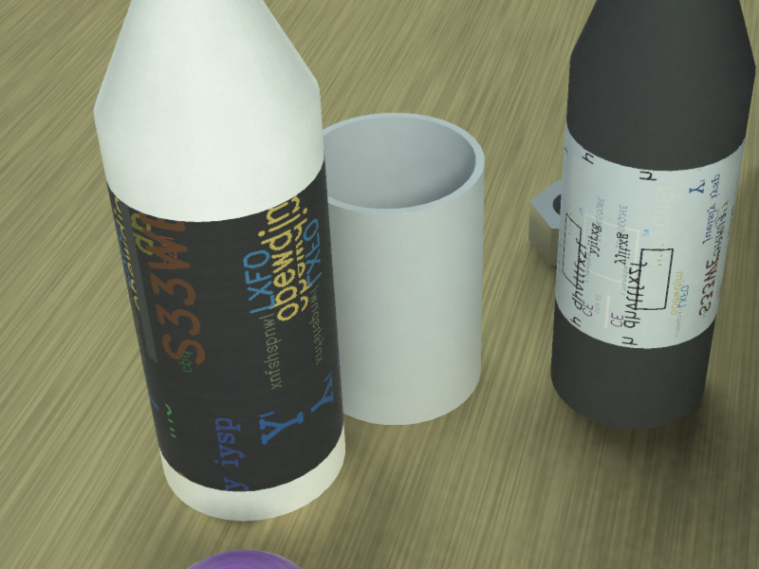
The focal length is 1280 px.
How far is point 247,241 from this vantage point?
1.243 feet

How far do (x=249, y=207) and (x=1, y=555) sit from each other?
16.5 cm

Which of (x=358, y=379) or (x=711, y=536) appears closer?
(x=711, y=536)

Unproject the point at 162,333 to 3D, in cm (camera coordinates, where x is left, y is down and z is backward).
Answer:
(6.9, 1.6, -40.6)

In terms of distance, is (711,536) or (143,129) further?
(711,536)

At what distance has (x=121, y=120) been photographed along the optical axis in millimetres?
365

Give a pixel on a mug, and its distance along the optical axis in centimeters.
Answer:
[405,264], 44.0 centimeters

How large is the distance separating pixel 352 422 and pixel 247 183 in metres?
0.149

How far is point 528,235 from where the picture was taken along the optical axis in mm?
578

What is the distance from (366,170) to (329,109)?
19.6 cm

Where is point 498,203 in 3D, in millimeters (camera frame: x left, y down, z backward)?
(-56, -38, -603)

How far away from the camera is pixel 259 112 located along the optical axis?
14.24 inches

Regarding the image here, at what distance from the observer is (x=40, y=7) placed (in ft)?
2.596

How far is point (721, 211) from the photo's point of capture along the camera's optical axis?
43.0 cm

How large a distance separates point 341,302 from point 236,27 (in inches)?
5.13

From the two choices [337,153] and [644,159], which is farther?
[337,153]

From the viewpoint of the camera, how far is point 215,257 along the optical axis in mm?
380

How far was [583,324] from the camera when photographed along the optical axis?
462 millimetres
